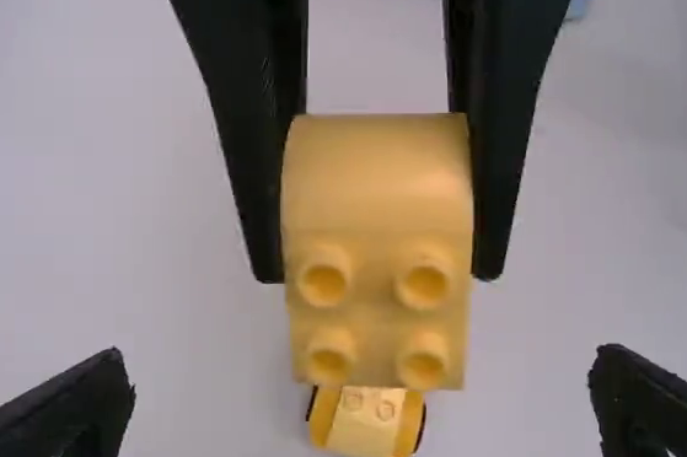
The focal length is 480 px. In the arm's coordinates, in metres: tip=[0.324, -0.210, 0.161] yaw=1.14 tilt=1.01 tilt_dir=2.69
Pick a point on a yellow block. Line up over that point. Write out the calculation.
Yellow block: pixel (376, 188)
Going straight down, the gripper lands at: (362, 374)
Gap right in the image ≈ 0.001 m
Gap up in the image ≈ 0.021 m
Image right, in the arm's axes = (cos(yaw), sin(yaw)) = (cos(1.14), sin(1.14)) = (0.418, 0.909)
Image up, in the arm's axes = (-sin(yaw), cos(yaw)) = (-0.909, 0.418)
Move = gap right × image right + gap up × image up = 0.001 × (0.418, 0.909) + 0.021 × (-0.909, 0.418) = (-0.019, 0.010) m
New position = tip + move = (0.324, -0.210) + (-0.019, 0.010) = (0.305, -0.200) m
Distance to move = √((-0.019)² + 0.010²) = 0.021 m
Lined up to begin with (within 0.02 m)? 0.021 ≥ 0.02, so no
